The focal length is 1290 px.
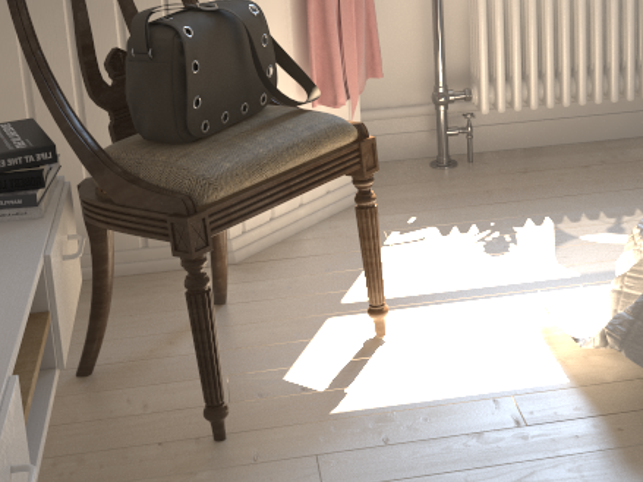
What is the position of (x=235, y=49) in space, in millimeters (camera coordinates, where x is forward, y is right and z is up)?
(2415, -161, 357)

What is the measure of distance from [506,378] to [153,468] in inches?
26.3

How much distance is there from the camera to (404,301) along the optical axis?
284 centimetres

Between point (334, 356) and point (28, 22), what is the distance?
2.85 feet

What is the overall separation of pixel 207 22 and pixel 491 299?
90 centimetres

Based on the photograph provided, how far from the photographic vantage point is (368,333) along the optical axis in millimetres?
2707

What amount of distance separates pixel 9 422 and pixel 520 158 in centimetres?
234

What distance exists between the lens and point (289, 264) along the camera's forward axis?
3083 mm

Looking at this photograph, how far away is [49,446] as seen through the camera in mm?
2394

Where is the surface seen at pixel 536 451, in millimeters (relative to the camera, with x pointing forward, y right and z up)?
(2225, 367, -357)

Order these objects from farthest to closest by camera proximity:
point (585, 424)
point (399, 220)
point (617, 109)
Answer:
point (617, 109), point (399, 220), point (585, 424)

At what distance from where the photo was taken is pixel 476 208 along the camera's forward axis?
333 centimetres

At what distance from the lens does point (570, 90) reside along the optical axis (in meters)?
3.57

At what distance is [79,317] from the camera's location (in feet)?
9.50

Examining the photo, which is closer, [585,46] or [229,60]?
[229,60]

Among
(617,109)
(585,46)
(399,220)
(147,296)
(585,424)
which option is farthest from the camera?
(617,109)

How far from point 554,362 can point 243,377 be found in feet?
1.97

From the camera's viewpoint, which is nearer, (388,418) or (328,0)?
(388,418)

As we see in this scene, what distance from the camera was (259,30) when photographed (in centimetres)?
248

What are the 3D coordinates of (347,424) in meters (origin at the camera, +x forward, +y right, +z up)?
(2.37, 0.05, -0.32)

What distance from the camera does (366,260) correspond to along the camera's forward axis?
2629mm

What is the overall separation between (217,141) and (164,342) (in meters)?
0.55

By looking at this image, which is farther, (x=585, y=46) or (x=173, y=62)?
(x=585, y=46)
